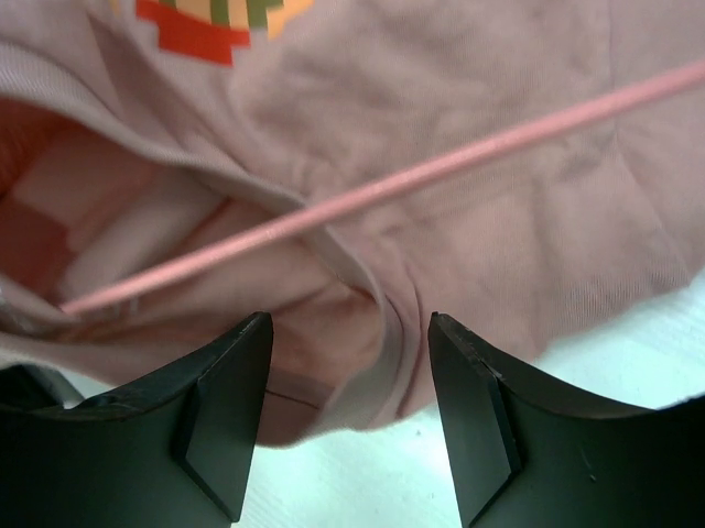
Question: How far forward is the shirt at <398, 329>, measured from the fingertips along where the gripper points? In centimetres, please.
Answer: Close to 0.6 cm.

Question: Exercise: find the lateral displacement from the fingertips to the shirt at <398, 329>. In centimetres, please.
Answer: My estimate is 1.9 cm to the right.

